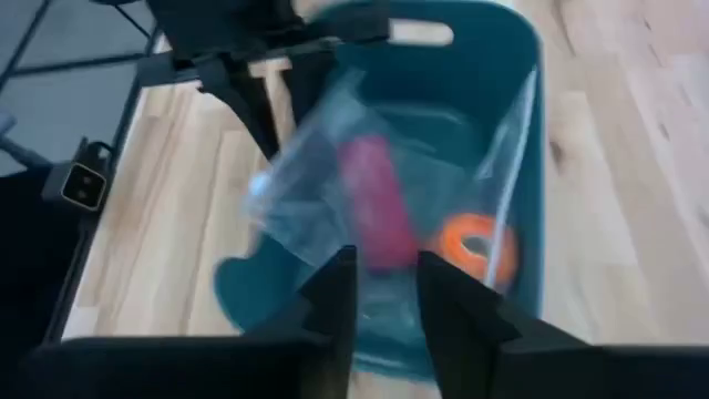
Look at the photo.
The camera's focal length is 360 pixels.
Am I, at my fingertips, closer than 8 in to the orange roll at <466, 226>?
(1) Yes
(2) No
(1) Yes
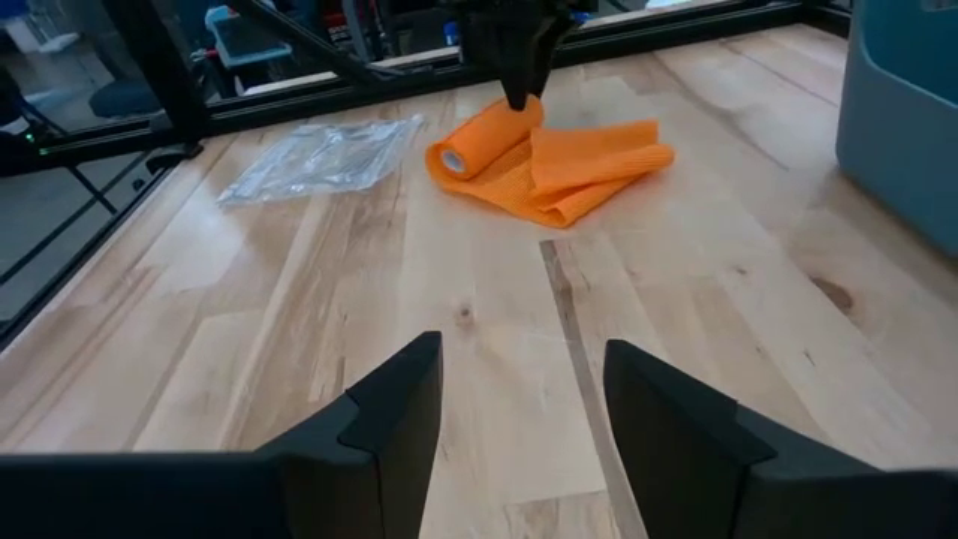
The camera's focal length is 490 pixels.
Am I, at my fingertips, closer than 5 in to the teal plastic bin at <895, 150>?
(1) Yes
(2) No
(2) No
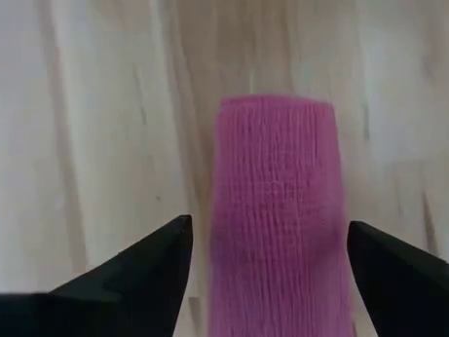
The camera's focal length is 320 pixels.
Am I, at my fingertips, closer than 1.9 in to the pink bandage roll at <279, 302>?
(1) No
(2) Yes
(2) Yes
